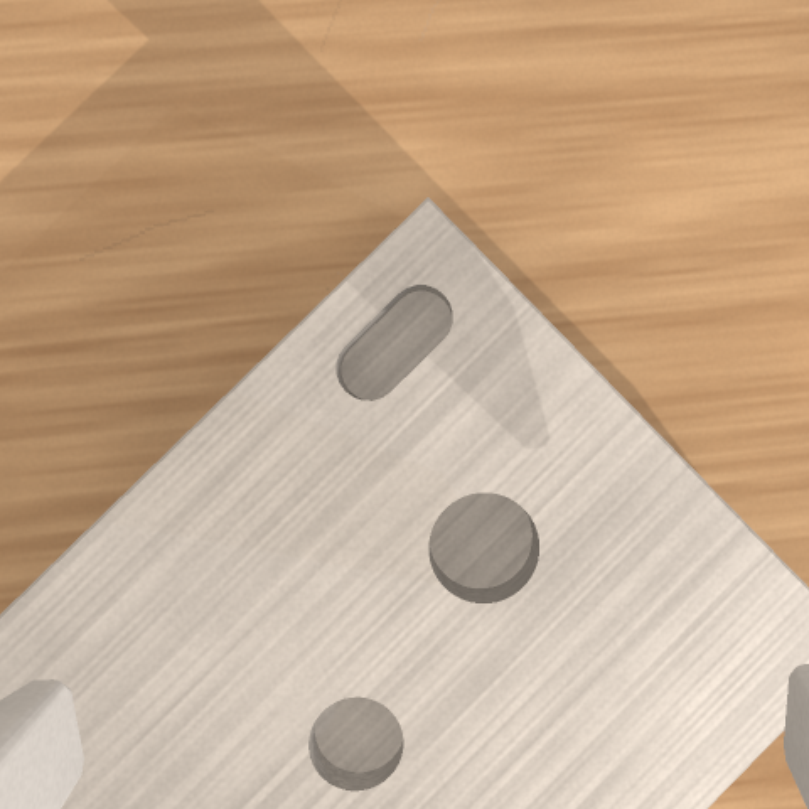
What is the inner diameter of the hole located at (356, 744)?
around 1.4 cm

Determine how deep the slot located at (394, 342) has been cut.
around 0.8 cm

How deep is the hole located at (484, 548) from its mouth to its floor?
around 1.0 cm

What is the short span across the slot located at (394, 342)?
around 0.9 cm

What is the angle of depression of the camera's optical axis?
around 88°

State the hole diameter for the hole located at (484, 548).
around 1.7 cm

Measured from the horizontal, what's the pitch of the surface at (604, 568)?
around 0°

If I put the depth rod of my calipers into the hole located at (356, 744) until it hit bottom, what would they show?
around 0.6 cm

